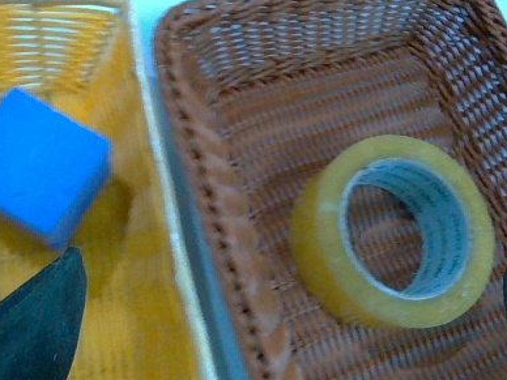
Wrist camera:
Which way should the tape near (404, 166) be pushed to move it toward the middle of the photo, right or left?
Left
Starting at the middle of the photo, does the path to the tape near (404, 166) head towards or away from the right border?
Towards
